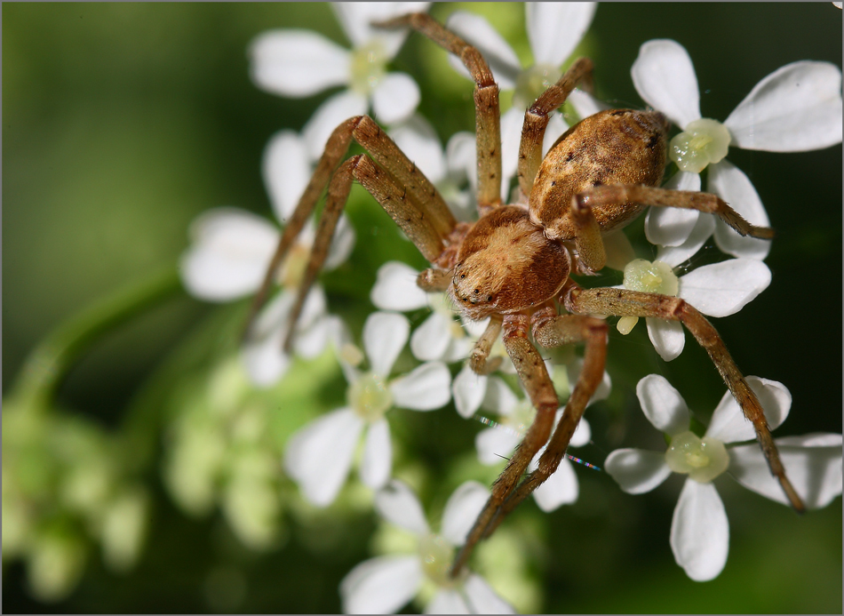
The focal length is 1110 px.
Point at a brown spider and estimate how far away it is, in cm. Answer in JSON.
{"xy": [528, 249], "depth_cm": 2.4}
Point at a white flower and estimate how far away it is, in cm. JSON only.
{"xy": [250, 257], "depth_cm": 2.8}
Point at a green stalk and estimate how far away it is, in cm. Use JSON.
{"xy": [85, 334], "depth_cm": 2.6}
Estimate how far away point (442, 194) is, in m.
0.025
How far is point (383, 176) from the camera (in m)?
0.024
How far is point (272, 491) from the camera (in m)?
0.024
